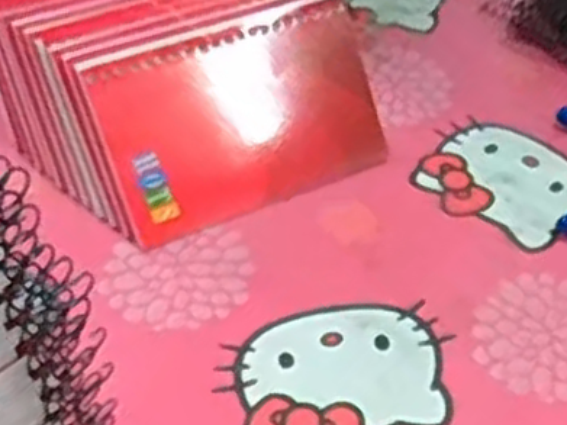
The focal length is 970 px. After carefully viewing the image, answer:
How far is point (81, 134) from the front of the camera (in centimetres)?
43.0

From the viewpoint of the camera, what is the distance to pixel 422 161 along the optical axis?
0.476 meters

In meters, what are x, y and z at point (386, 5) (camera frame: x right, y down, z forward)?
(0.060, -0.120, 0.575)

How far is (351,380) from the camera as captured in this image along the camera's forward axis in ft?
1.242

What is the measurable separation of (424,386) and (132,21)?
20.8cm

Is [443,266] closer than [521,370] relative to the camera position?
No

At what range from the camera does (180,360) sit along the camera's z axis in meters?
0.382

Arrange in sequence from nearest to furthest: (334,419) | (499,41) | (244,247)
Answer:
(334,419), (244,247), (499,41)

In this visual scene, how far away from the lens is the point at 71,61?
0.422 metres

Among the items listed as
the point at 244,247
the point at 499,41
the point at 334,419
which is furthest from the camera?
the point at 499,41

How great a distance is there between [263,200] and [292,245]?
0.029m

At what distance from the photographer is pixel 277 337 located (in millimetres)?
393

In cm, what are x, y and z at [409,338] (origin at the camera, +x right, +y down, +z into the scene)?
(5.2, 5.2, 39.6)

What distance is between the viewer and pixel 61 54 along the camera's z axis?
0.425m

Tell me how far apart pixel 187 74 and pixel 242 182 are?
5.3 cm

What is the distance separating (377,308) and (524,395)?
7.0 centimetres

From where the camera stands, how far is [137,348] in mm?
386

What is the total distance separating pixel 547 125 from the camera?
0.496 metres

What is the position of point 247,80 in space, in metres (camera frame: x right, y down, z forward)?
(-0.016, -0.059, 0.442)

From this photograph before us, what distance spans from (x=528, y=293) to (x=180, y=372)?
0.155 m

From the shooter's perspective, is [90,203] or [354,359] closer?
[354,359]

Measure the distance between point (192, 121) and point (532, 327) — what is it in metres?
0.173

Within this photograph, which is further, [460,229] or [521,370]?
[460,229]
